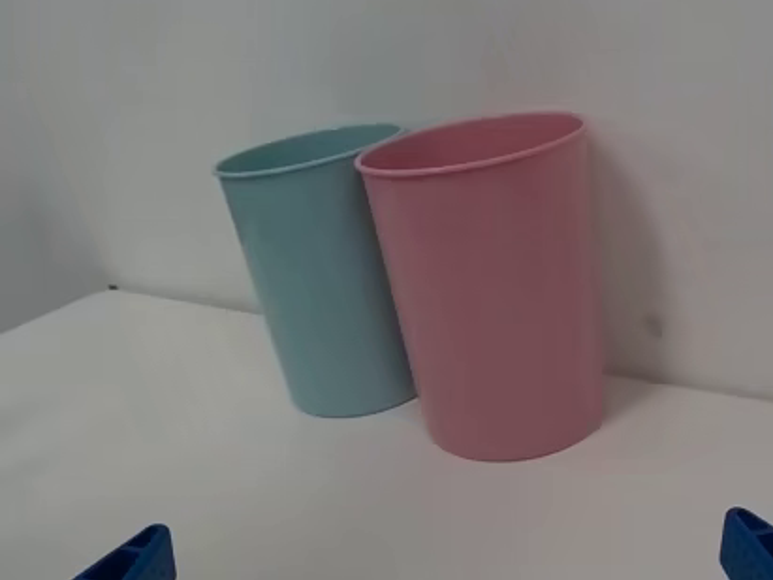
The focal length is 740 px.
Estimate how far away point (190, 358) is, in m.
0.823
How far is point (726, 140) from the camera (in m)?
0.487
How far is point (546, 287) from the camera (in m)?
0.490
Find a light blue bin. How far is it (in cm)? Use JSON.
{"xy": [318, 270], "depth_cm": 58.8}
